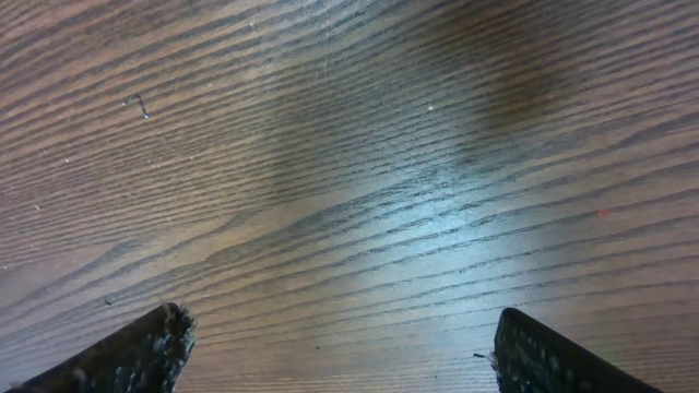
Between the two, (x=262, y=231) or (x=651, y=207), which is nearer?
(x=651, y=207)

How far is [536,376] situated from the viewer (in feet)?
0.25

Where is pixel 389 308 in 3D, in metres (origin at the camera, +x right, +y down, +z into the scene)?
(0.021, 0.055, 0.171)

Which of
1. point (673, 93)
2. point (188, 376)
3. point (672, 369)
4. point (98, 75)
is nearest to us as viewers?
point (673, 93)

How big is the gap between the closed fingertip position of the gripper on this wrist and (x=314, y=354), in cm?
12.1

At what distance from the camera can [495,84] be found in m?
0.11

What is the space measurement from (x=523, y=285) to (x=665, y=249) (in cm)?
5.0

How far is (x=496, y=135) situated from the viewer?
0.12 metres

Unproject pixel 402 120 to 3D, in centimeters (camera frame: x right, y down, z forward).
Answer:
(1.9, -2.5, 12.1)

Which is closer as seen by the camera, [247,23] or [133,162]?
[247,23]

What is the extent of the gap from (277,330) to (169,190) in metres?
0.10

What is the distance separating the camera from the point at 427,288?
0.16 m

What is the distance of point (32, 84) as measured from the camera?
140 millimetres

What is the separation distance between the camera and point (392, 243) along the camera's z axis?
0.491 feet

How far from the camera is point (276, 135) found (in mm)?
133

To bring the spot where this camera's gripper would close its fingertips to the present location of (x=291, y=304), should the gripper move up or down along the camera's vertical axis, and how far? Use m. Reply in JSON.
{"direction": "down", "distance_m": 0.021}

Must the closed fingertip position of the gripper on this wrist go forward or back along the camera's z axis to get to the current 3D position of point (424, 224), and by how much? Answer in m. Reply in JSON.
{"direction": "forward", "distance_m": 0.047}

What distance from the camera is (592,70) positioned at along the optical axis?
0.339 ft

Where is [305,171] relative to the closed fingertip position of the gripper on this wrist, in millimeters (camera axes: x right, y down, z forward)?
(-16, -44, 44)

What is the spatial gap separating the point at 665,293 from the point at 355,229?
0.12 meters

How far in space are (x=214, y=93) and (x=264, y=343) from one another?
0.14 metres

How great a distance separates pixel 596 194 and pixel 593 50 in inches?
1.96

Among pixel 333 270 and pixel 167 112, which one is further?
pixel 333 270

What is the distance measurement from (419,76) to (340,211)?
61mm

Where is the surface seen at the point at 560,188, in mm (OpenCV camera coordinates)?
(75, -2, 124)

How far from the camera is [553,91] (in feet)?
0.35

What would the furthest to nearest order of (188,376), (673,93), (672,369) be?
1. (188,376)
2. (672,369)
3. (673,93)
